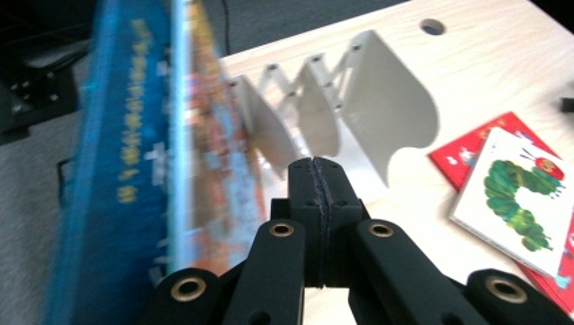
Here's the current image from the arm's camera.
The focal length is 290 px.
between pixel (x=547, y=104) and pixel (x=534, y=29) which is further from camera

Pixel (x=534, y=29)

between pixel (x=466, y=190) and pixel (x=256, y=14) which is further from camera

Pixel (x=256, y=14)

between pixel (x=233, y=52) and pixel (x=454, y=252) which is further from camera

Pixel (x=233, y=52)

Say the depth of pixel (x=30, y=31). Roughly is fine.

124 cm

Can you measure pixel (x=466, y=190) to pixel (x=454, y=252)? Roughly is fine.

8 cm

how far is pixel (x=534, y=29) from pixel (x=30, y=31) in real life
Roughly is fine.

174 cm

